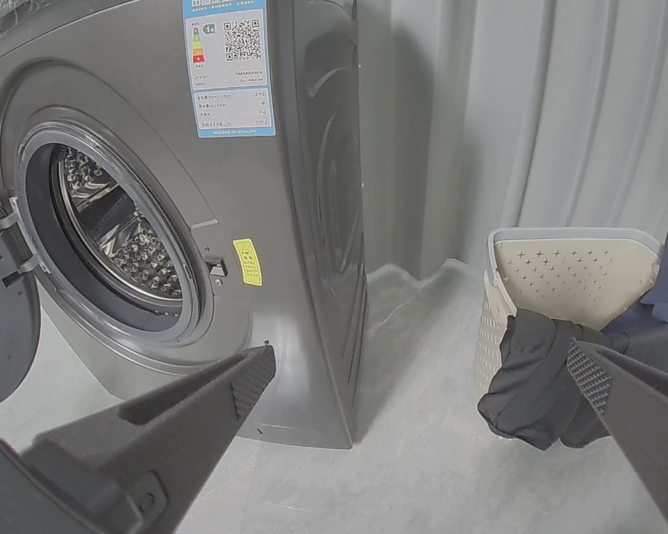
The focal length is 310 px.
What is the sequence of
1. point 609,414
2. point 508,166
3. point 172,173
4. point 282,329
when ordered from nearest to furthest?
point 609,414
point 172,173
point 282,329
point 508,166

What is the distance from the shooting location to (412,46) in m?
0.57

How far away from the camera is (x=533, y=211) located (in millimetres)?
792

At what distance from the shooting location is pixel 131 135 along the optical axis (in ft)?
0.85

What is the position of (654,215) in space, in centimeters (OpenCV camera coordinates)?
(104.7, -11.1, 67.8)

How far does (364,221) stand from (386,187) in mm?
115

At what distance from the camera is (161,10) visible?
17.5 cm

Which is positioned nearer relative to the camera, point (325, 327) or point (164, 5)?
point (164, 5)

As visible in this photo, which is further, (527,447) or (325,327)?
(527,447)

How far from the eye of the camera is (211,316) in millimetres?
389

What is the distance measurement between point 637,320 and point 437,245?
0.57m

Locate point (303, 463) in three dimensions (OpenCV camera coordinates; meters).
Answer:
(-0.074, 0.388, 0.598)

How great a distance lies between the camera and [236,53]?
18.7cm

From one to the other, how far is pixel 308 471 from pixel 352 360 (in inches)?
9.62

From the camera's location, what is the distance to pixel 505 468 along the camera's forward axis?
509mm

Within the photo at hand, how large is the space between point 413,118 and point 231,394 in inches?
28.49

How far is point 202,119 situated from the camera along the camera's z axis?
225 mm

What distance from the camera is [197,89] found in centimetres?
21.0

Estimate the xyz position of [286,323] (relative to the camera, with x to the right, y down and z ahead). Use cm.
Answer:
(-5.3, 6.2, 35.5)

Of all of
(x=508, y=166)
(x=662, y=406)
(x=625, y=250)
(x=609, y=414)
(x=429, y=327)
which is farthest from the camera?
(x=429, y=327)

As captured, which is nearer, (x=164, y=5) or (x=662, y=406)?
(x=662, y=406)

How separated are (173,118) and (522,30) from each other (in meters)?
0.72

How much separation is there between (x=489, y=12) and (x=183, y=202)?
75.2 centimetres
